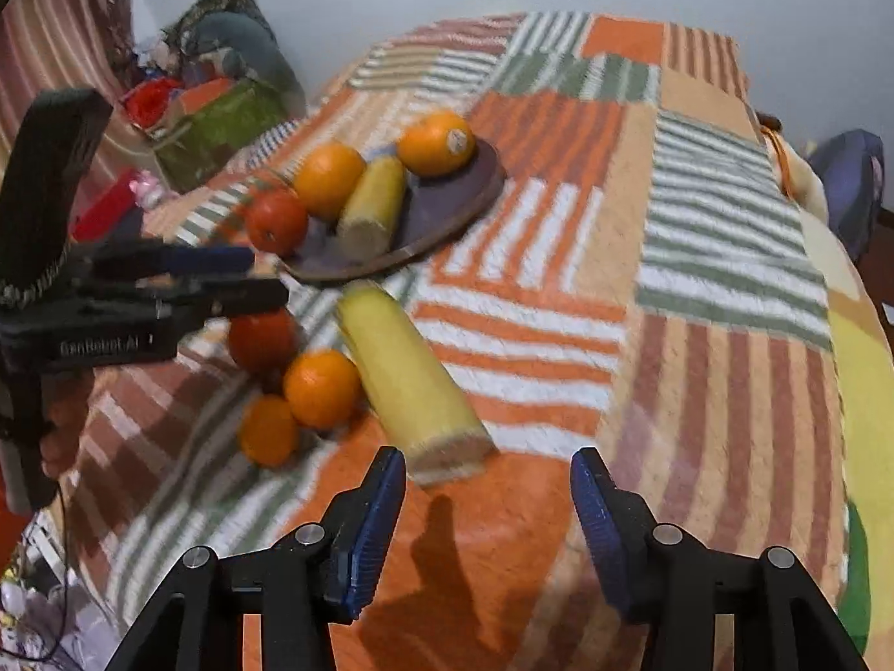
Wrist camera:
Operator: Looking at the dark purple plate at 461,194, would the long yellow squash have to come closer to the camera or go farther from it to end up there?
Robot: farther
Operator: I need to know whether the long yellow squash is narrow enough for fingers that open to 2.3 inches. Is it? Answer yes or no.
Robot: yes
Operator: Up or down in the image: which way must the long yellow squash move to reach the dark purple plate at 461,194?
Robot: up
